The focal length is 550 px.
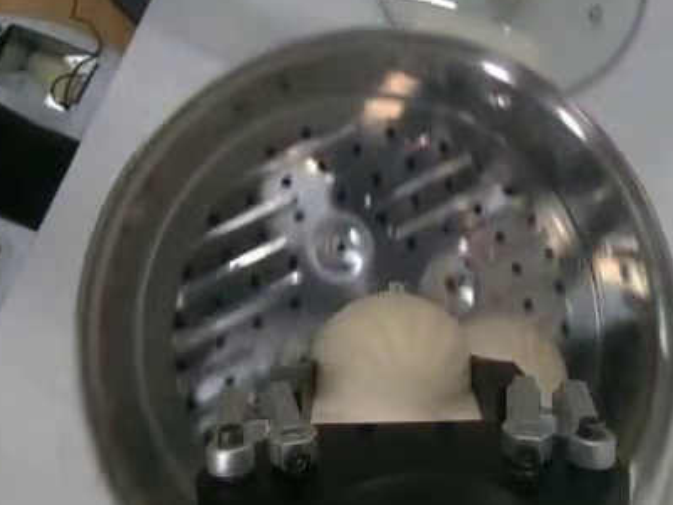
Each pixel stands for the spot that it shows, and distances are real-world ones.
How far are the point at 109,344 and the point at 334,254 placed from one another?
136mm

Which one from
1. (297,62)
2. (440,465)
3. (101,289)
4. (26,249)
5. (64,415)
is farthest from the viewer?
(26,249)

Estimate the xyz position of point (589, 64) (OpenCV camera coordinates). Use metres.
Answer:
(0.249, -0.184, 0.523)

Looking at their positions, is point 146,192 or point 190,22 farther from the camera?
point 190,22

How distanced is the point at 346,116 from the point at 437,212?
0.084 meters

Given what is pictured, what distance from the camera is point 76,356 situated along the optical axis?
0.852 feet

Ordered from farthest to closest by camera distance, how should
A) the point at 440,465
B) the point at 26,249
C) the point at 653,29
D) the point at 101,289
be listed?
the point at 26,249 > the point at 653,29 > the point at 101,289 > the point at 440,465

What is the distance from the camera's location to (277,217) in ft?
1.140

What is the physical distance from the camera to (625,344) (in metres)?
0.297

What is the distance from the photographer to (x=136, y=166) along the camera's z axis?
279 mm

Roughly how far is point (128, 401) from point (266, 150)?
0.163 m

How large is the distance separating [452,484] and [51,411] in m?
0.427

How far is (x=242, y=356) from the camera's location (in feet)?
1.095

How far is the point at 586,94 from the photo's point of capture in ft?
1.708

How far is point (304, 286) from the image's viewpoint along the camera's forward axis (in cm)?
34.2

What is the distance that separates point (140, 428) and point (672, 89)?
554 millimetres

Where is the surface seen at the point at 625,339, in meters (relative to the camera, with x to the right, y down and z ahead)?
(0.162, 0.049, 0.297)

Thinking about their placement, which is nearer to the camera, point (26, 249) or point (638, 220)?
point (638, 220)

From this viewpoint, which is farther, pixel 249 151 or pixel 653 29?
pixel 653 29

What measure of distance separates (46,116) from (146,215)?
90.3cm

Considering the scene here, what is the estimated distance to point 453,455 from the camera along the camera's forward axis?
151mm

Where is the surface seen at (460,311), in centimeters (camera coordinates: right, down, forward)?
(7.9, 3.7, 34.3)

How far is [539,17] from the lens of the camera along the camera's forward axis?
529 mm
